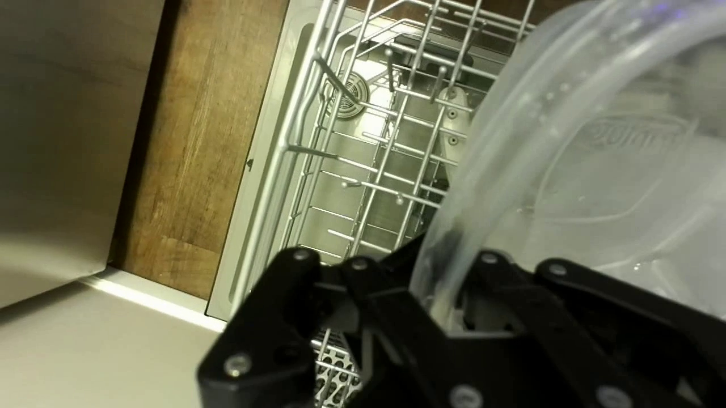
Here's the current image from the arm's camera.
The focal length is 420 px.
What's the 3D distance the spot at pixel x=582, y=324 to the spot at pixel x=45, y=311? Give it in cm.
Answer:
90.4 centimetres
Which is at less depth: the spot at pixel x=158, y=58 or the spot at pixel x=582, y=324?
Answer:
the spot at pixel x=582, y=324
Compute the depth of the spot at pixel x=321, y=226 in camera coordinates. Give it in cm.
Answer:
67.9 centimetres
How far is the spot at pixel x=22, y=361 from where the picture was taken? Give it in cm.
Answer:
61.7 centimetres
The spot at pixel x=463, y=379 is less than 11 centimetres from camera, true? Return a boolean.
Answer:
true
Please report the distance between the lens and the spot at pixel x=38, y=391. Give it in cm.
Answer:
57.6 centimetres
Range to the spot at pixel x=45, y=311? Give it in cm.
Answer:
74.3 centimetres
